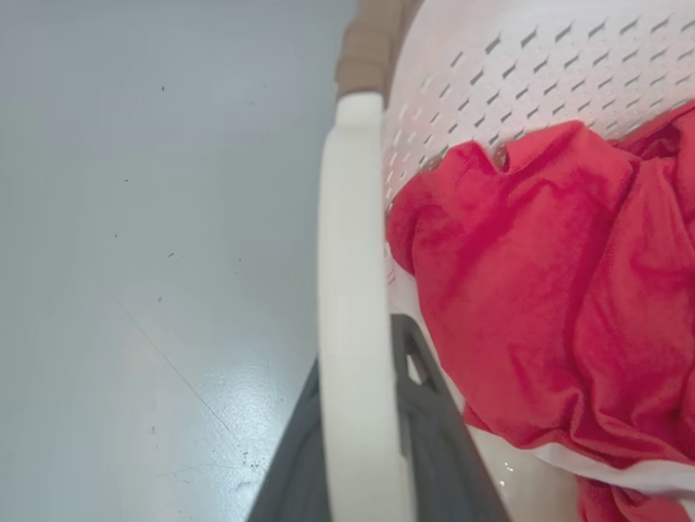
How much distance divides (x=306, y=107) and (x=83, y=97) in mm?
148

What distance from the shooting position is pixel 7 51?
0.970 ft

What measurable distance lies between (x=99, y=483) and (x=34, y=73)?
0.866 feet

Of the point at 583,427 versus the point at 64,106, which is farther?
the point at 64,106

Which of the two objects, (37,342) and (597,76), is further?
(37,342)

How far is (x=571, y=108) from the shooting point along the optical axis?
0.615 ft

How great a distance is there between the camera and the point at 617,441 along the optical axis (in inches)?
6.86

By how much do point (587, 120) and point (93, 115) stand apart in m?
0.303

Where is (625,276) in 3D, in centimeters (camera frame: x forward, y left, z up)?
(18.6, -12.6, -0.7)

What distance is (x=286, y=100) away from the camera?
306 mm

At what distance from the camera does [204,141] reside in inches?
11.83

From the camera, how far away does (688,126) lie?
18.2 centimetres

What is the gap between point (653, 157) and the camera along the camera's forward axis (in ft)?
0.641

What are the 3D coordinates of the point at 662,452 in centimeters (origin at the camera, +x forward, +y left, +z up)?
(16.2, -12.7, -7.8)

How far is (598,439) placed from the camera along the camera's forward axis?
17.7cm

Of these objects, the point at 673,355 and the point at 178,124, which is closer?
the point at 673,355

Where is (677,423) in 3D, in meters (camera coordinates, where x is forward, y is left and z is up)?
(0.172, -0.142, -0.070)

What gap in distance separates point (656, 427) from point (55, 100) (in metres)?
0.394

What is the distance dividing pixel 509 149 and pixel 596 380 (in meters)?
0.111

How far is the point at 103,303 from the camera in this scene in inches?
11.22

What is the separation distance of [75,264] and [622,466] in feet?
1.063
